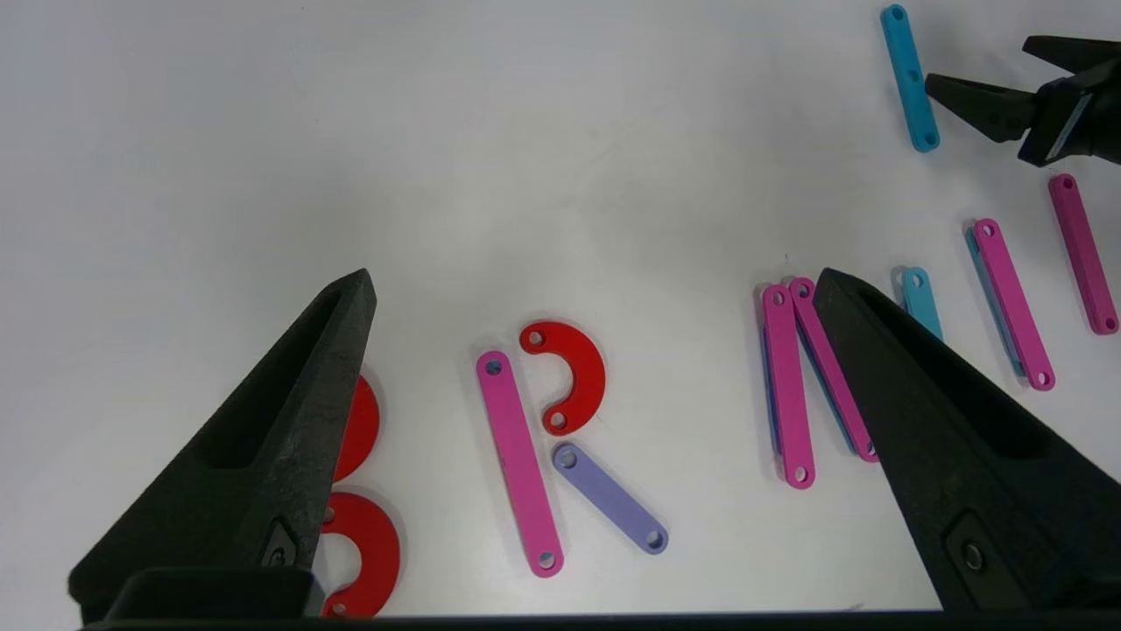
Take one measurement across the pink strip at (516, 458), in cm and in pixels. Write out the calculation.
Physical size ≈ 13.0 cm
Opposite edges: (488, 353), (549, 576)
Size in the image = √((549 − 488)² + (576 − 353)²) = 231 px
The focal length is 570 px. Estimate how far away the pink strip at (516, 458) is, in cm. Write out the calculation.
Distance from the camera = focal length × physical size / size in the image = 570 × 13.0 / 231 = 32.1 cm
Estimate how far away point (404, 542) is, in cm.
31.3
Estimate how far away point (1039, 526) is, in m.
0.070
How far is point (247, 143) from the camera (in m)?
0.330
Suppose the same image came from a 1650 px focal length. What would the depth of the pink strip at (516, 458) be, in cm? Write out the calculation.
Distance from the camera = focal length × physical size / size in the image = 1650 × 13.0 / 231 = 92.9 cm
